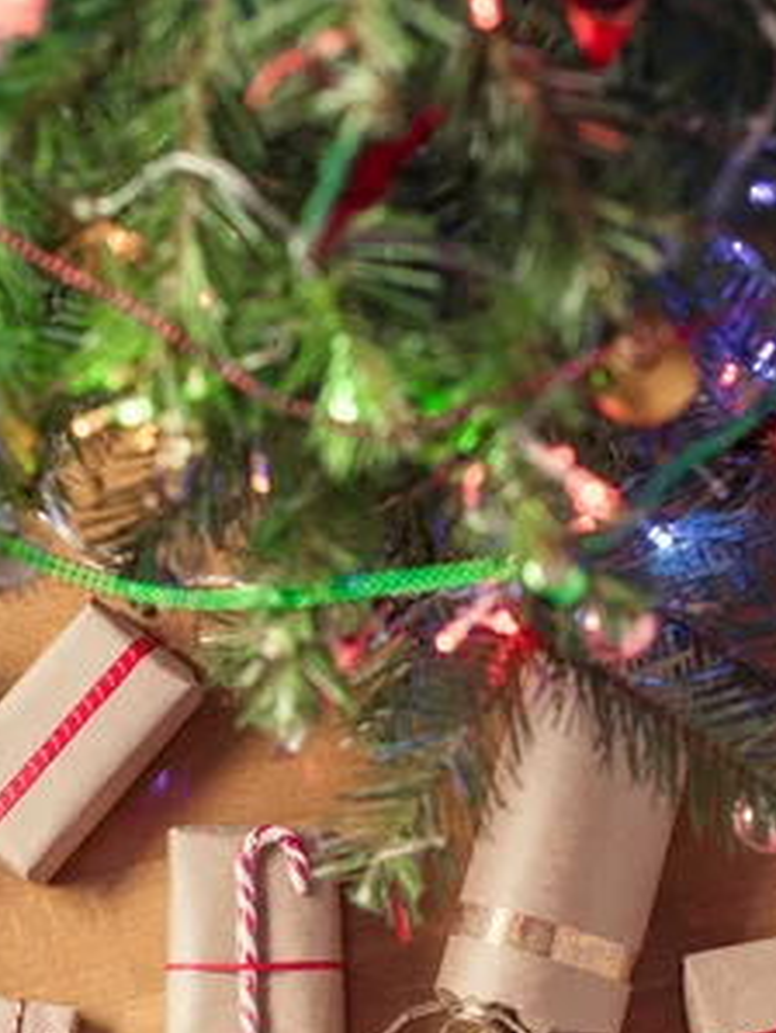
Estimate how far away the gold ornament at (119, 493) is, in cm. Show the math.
Edge pixels: (143, 407), (77, 554)
Physical size ≈ 7.8 cm
Size in pixels = √((143 - 77)² + (554 - 407)²) = 161 px
Focal length ≈ 1750 px
Depth = focal length · physical size / size in pixels = 1750 · 7.8 / 161 = 84.8 cm
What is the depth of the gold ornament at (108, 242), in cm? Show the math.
Edge pixels: (65, 244), (143, 246)
Physical size ≈ 3.1 cm
Size in pixels = √((143 - 65)² + (246 - 244)²) = 78 px
Depth = focal length · physical size / size in pixels = 1750 · 3.1 / 78 = 69.6 cm
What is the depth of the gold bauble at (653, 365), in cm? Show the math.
Edge pixels: (646, 315), (646, 428)
Physical size ≈ 4.7 cm
Size in pixels = 428 - 315 = 113 px
Depth = focal length · physical size / size in pixels = 1750 · 4.7 / 113 = 72.8 cm
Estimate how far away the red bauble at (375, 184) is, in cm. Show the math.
Edge pixels: (439, 106), (316, 255)
Physical size ≈ 6.6 cm
Size in pixels = √((439 - 316)² + (255 - 106)²) = 193 px
Depth = focal length · physical size / size in pixels = 1750 · 6.6 / 193 = 59.8 cm
